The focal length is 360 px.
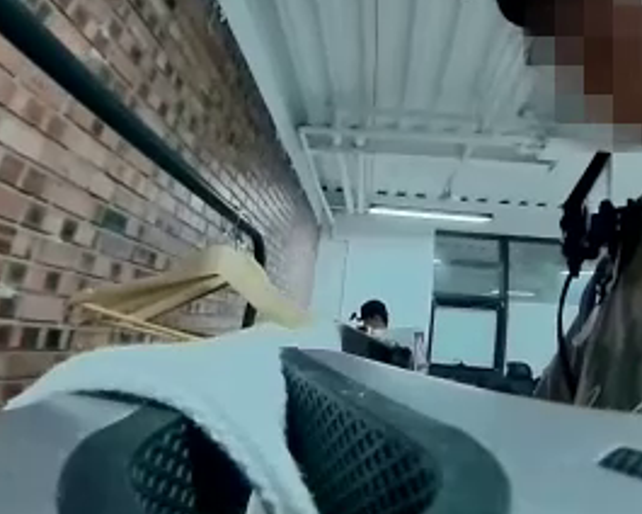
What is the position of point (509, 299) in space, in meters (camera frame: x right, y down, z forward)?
(2.307, 0.576, 4.439)

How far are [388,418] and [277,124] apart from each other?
2.240 metres

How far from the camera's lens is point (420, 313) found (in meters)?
4.247

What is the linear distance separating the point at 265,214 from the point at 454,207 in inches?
112.03

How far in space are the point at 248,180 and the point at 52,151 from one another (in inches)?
47.52

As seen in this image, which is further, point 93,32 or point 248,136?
point 248,136

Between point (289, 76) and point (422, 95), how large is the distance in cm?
94.9

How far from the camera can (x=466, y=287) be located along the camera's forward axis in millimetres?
4463

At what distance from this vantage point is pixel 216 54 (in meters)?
1.213

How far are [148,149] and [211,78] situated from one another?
1.083 meters

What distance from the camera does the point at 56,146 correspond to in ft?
1.994

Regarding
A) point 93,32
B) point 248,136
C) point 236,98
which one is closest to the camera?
point 93,32

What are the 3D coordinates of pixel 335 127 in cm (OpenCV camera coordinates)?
(12.0, -92.1, 252.6)

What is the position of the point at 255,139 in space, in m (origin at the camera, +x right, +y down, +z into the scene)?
(-0.332, -0.602, 1.798)

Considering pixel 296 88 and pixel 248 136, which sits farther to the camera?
pixel 296 88

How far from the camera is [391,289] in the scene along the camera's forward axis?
4.281 m

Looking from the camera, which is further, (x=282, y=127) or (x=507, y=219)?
(x=507, y=219)

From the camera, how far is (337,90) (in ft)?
7.959

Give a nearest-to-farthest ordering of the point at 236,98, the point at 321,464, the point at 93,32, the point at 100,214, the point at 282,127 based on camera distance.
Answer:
the point at 321,464, the point at 93,32, the point at 100,214, the point at 236,98, the point at 282,127

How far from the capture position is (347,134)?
250.5 centimetres

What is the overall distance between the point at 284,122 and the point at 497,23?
1413 mm

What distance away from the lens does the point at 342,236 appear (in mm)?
4351

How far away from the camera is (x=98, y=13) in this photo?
60.7cm
